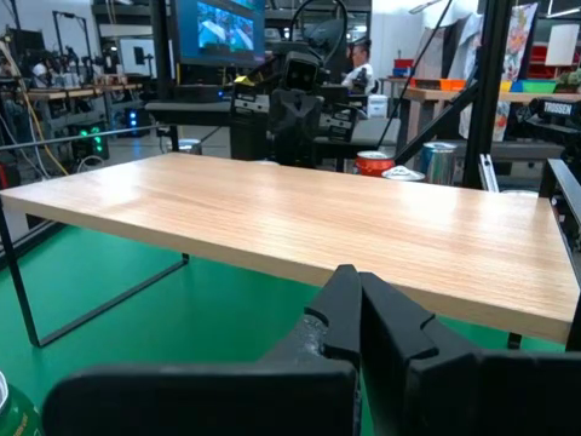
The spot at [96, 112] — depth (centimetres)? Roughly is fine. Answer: 472cm or so.
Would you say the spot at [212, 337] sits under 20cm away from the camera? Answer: No
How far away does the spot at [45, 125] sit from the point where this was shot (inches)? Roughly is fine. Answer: I'd say 163in.
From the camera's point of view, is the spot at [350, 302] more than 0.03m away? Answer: Yes
